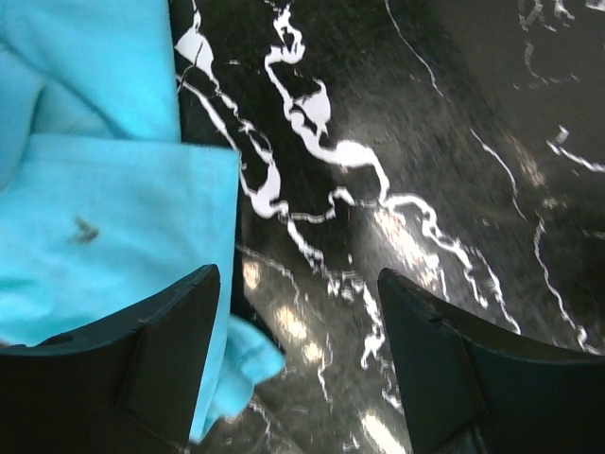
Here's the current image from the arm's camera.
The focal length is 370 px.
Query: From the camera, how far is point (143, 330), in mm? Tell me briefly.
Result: Seen from the camera, point (143, 330) lies at a depth of 82 millimeters.
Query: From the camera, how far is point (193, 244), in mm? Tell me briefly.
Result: Seen from the camera, point (193, 244) lies at a depth of 173 millimeters.
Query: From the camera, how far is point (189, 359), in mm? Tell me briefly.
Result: Seen from the camera, point (189, 359) lies at a depth of 112 millimeters.
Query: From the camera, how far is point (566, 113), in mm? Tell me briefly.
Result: Seen from the camera, point (566, 113) lies at a depth of 173 millimeters.
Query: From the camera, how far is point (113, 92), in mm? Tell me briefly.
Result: Seen from the camera, point (113, 92) lies at a depth of 154 millimeters.
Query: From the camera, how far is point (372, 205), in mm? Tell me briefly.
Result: Seen from the camera, point (372, 205) lies at a depth of 186 millimeters.
